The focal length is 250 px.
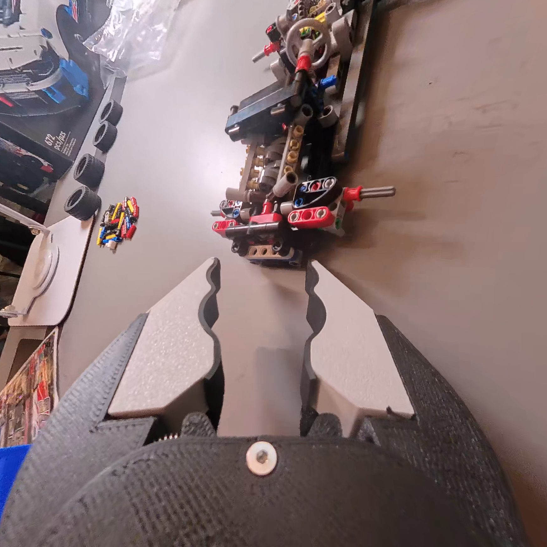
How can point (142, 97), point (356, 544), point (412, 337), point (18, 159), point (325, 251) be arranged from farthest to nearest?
point (18, 159), point (142, 97), point (325, 251), point (412, 337), point (356, 544)

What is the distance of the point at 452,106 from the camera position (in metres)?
0.143

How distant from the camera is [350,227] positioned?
0.152 meters

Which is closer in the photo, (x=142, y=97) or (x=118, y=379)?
(x=118, y=379)

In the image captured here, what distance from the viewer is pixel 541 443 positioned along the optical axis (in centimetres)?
9.1

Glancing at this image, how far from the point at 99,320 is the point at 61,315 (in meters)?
0.088

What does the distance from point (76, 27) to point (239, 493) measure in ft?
2.205

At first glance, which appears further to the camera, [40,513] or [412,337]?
[412,337]

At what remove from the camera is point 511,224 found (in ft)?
0.378

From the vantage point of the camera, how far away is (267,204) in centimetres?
14.8

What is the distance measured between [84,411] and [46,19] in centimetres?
62.6

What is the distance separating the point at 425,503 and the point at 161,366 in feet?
0.218

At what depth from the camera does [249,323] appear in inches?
6.60

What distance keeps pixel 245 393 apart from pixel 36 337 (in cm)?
36.0

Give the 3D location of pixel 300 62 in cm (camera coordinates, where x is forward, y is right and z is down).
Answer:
(14.2, 1.4, -11.2)

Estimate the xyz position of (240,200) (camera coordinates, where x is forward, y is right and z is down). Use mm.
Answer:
(156, -20, -44)

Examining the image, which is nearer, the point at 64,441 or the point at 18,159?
the point at 64,441

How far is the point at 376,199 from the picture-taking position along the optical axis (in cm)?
14.9

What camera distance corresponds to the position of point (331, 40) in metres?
0.164

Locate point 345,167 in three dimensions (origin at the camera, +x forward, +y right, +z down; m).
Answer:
(0.166, 0.045, -0.066)

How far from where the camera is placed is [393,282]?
131mm

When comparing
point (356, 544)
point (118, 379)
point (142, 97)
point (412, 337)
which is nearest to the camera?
point (356, 544)

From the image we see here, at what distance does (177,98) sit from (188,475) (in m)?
0.384
